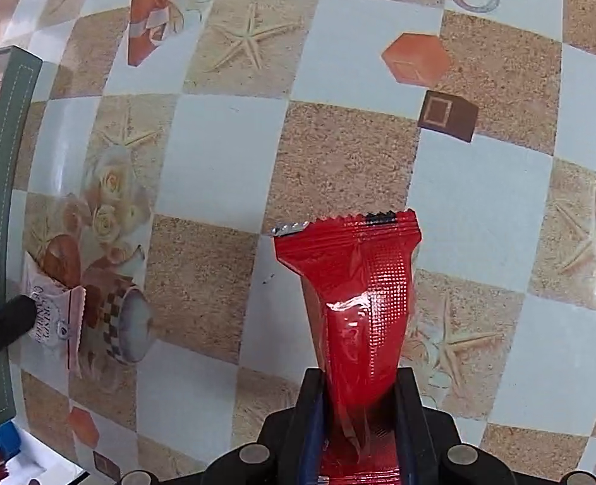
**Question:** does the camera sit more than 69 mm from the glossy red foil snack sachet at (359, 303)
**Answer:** yes

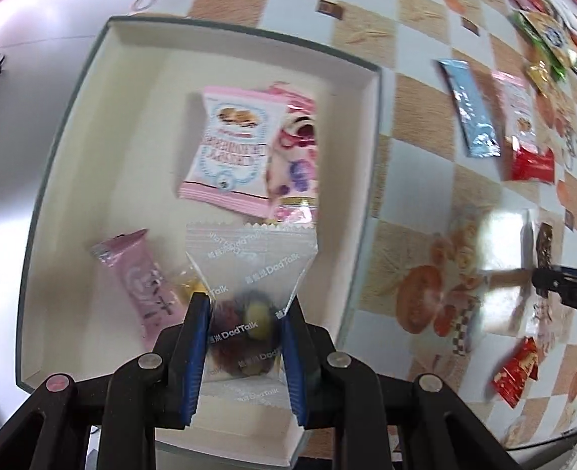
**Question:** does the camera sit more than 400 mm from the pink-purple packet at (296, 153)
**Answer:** no

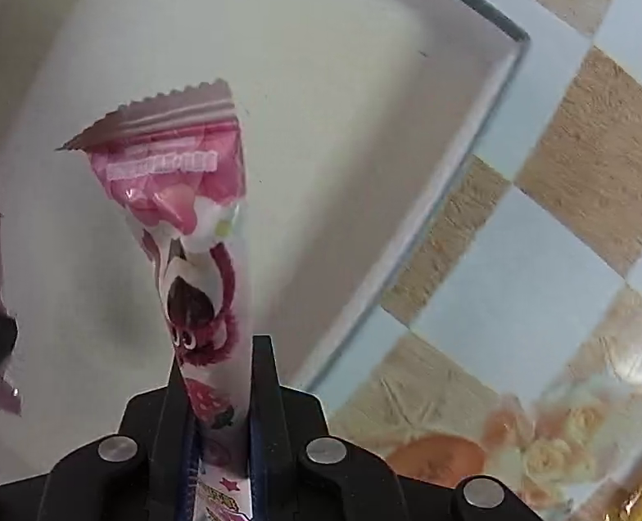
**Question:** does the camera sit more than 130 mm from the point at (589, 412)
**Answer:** yes

